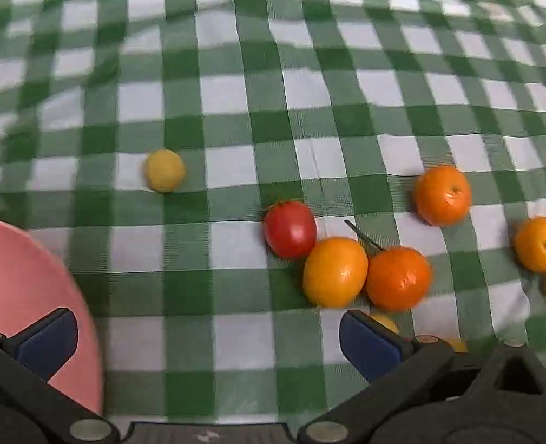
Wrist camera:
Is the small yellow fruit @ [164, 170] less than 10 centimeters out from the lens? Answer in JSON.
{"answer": false}
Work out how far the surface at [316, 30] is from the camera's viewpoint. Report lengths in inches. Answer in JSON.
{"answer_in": 12.4}
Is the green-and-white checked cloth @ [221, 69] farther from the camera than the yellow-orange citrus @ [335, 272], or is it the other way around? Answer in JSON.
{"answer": "green-and-white checked cloth"}
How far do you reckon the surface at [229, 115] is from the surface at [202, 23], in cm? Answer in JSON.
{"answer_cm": 9.1}
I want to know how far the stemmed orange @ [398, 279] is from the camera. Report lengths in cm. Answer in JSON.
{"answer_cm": 21.5}
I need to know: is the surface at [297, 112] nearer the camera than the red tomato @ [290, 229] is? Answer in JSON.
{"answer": false}
